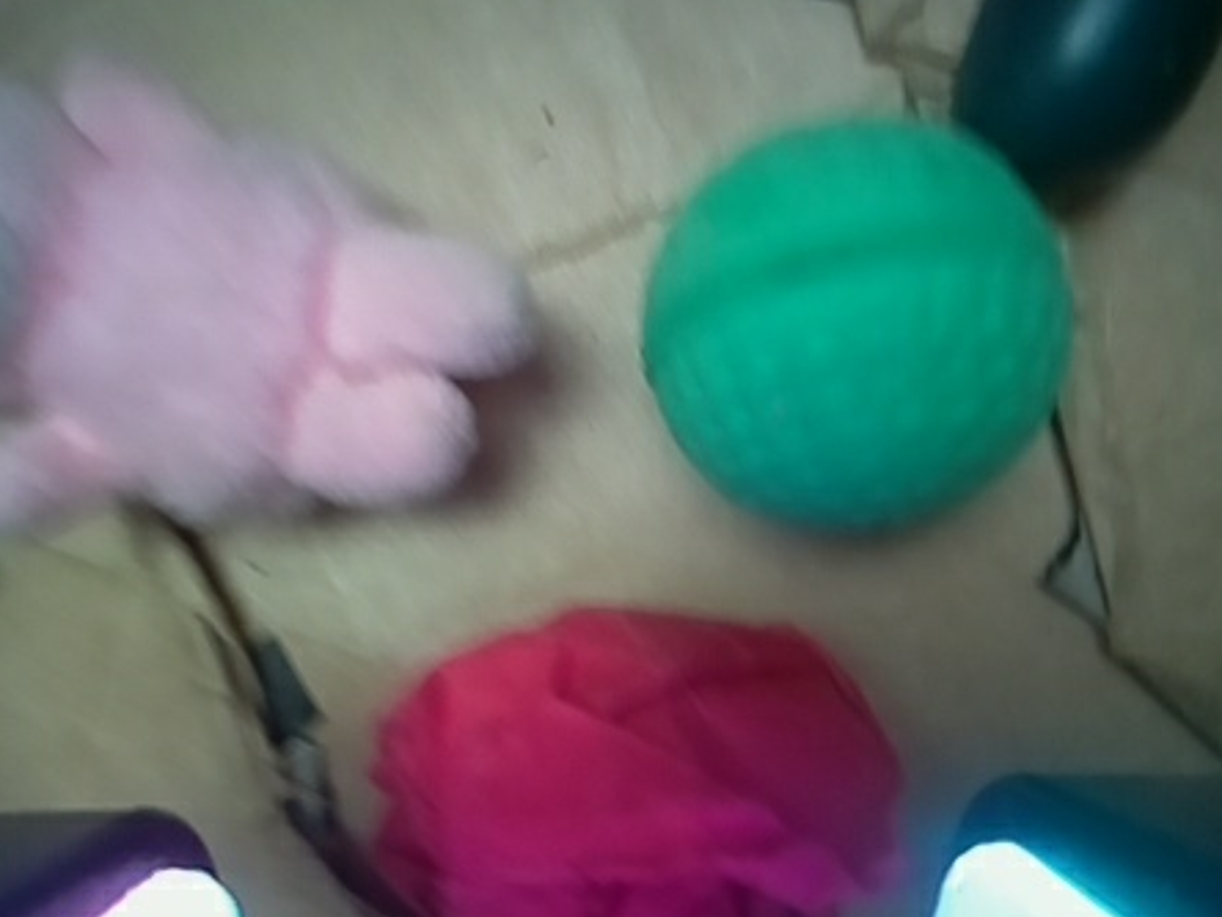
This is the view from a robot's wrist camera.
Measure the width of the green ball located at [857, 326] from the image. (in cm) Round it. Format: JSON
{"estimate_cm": 4}

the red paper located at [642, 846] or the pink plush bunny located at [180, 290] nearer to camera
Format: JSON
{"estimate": "red paper"}

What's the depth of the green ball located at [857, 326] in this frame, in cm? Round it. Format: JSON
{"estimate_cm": 7}

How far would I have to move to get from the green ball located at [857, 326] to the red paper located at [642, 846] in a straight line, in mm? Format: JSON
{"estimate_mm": 44}

